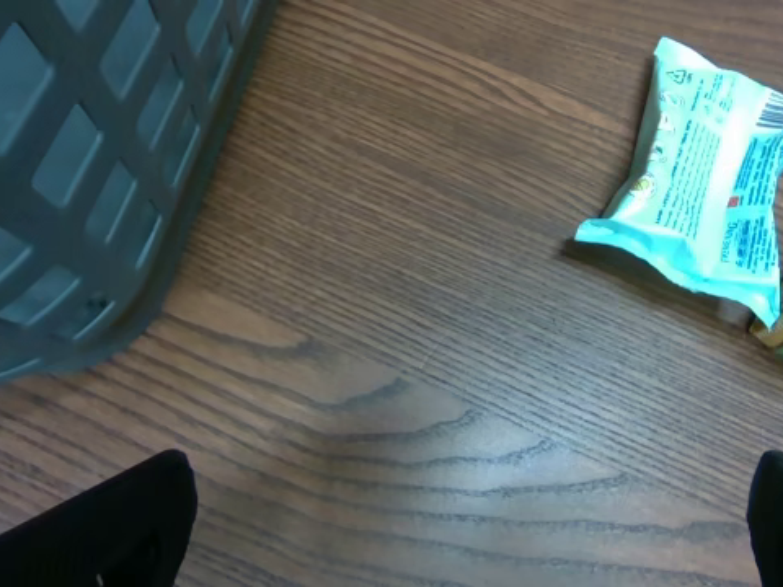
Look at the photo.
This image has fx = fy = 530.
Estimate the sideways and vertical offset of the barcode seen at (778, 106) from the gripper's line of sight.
Right 144 millimetres / up 44 millimetres.

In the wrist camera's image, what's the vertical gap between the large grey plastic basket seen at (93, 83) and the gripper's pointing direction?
Up 63 millimetres.

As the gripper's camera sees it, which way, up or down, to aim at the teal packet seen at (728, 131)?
Up.

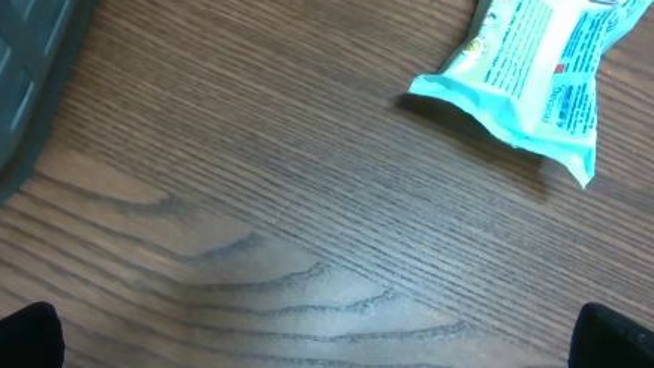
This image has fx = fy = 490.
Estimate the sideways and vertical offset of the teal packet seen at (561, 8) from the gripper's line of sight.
Right 120 millimetres / up 36 millimetres.

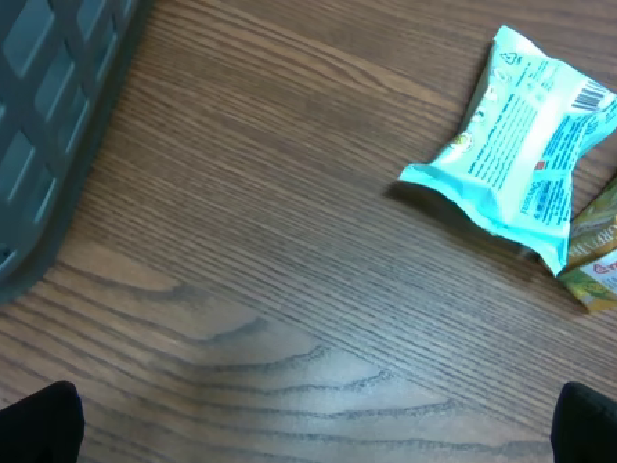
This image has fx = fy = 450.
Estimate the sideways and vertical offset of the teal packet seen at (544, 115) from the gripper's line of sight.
Right 119 millimetres / up 34 millimetres.

